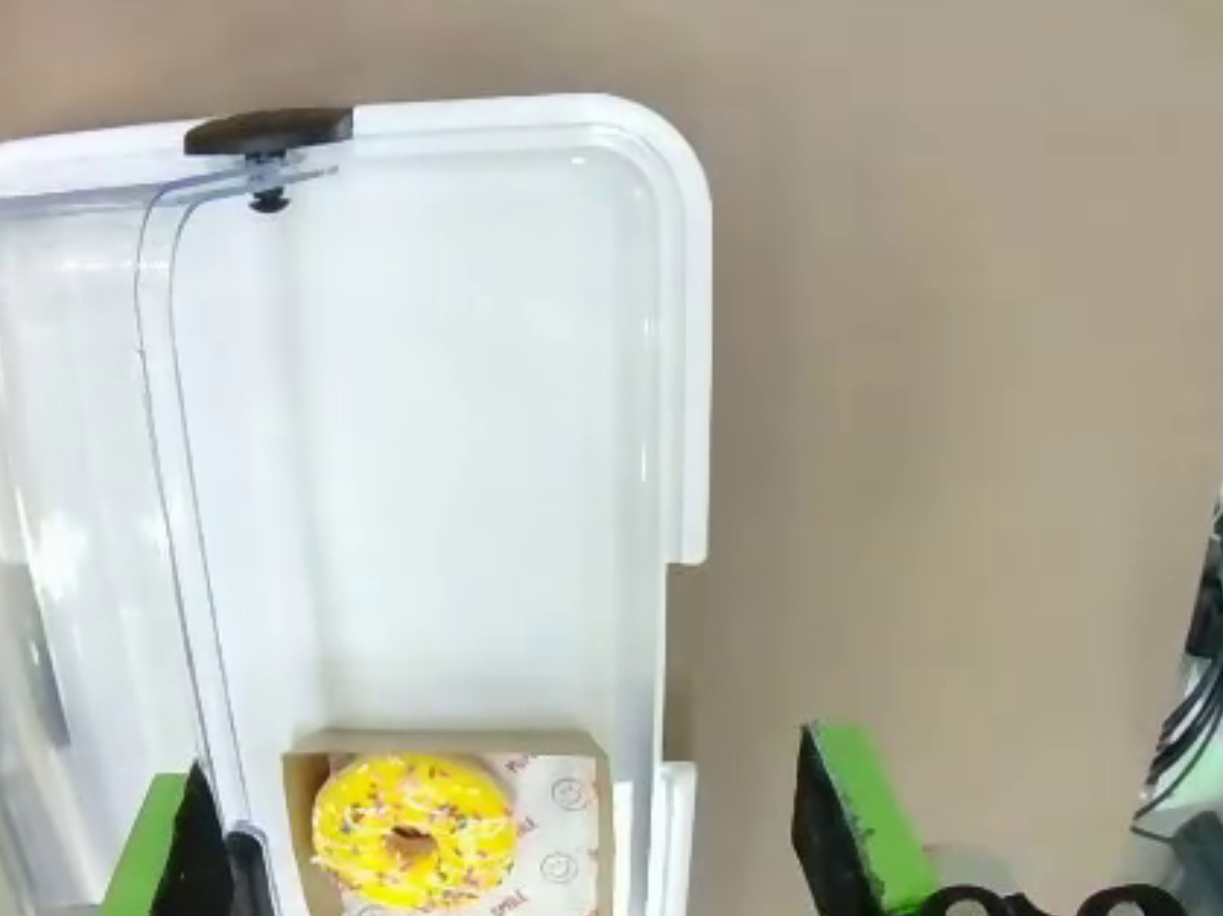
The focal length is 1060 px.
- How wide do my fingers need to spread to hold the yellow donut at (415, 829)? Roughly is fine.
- roughly 9 centimeters
